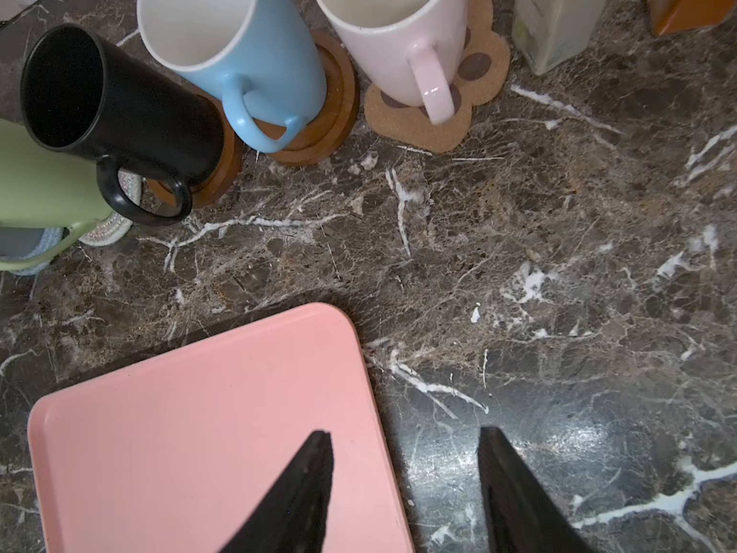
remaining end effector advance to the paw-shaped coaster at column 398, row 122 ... 8.7 in.
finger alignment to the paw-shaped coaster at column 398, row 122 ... Left 0.1 in and up 2.6 in.
